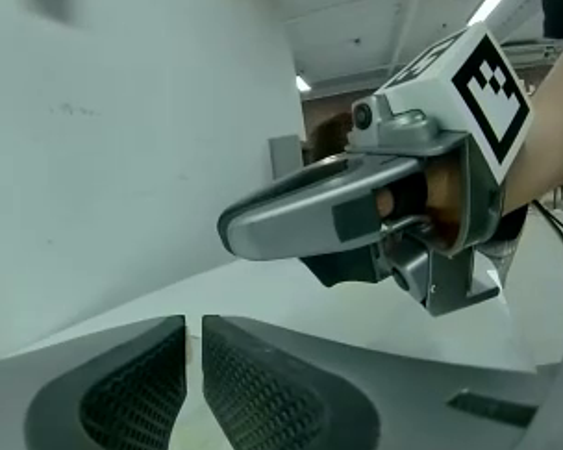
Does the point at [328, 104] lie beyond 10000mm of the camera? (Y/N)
N
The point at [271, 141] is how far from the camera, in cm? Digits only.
124.9
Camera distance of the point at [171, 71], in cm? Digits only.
56.9
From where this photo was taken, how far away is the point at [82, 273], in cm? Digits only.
36.0
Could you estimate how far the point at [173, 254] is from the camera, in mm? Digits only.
585
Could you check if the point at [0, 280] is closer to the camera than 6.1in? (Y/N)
N
